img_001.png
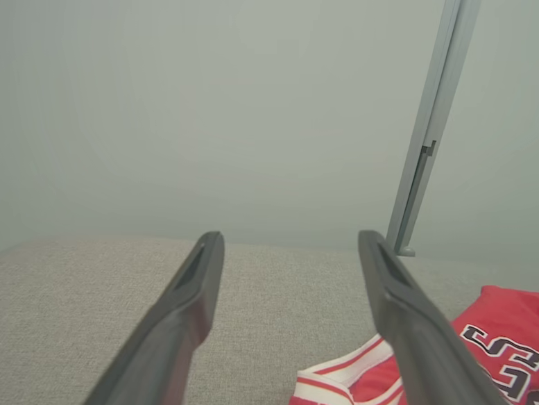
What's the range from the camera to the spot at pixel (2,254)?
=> 45.1 cm
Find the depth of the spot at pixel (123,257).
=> 43.4 cm
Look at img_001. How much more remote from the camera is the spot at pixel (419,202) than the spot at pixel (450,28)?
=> 13.1 cm
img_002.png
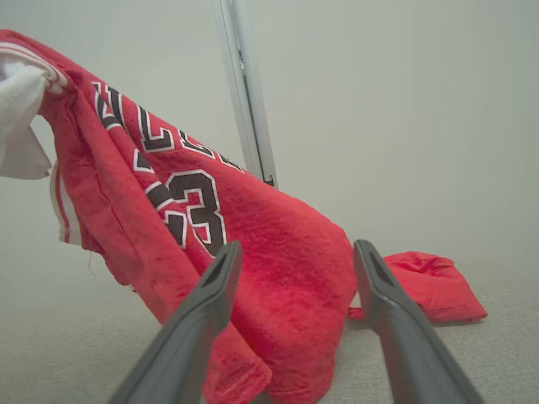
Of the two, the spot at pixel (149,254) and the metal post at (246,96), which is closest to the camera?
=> the spot at pixel (149,254)
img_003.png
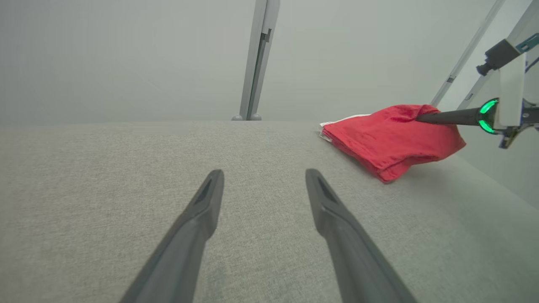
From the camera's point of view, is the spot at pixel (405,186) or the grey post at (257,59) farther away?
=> the grey post at (257,59)
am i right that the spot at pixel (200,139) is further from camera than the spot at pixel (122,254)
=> yes
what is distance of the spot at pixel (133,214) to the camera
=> 17.6 cm
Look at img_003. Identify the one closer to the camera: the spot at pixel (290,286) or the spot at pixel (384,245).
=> the spot at pixel (290,286)
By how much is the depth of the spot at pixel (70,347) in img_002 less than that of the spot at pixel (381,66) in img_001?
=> 28.8 cm
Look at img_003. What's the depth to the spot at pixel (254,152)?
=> 29.4 cm
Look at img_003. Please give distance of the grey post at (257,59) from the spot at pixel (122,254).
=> 60.4 cm
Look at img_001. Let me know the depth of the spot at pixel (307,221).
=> 77.8 cm
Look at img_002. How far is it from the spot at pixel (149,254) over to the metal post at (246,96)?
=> 60.0 cm
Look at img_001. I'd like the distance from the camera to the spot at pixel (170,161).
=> 73.4 cm
